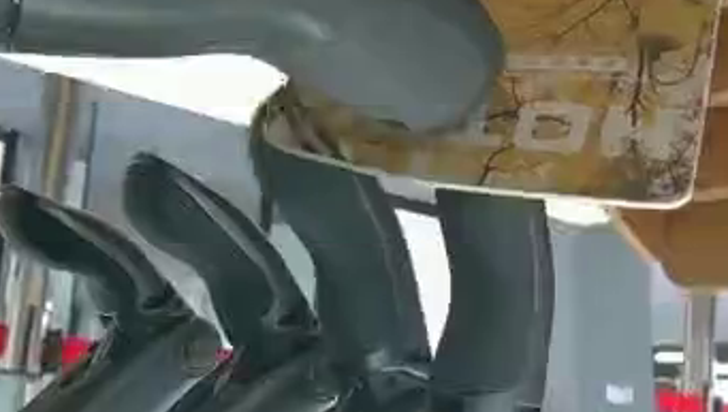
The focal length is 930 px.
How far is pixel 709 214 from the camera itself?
0.212 meters

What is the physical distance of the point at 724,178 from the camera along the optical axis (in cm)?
19.1

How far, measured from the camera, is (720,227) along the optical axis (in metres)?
0.210

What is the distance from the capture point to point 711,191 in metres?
0.193
